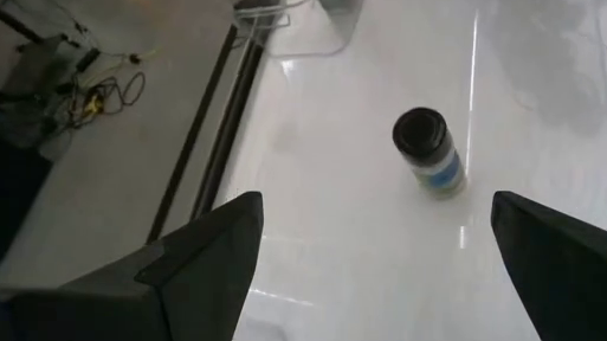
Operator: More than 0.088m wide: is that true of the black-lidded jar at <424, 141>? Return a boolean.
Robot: False
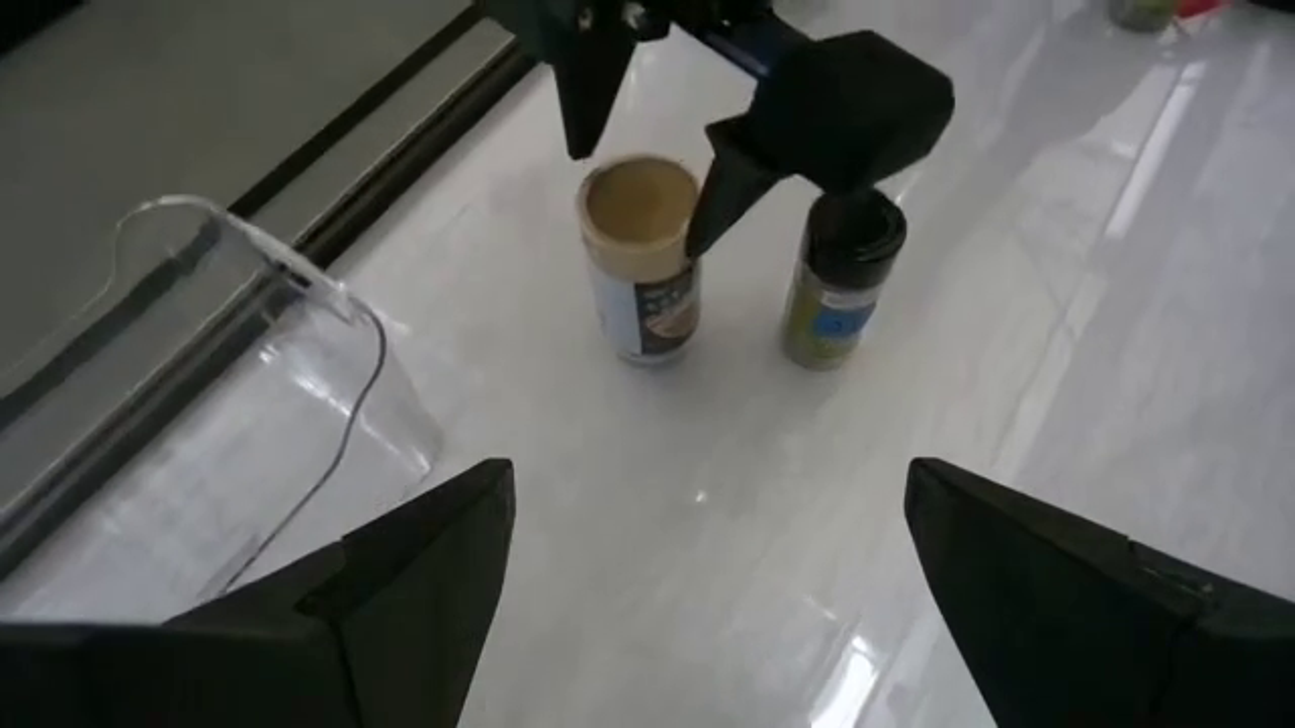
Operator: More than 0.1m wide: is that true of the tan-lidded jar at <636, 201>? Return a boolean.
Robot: False
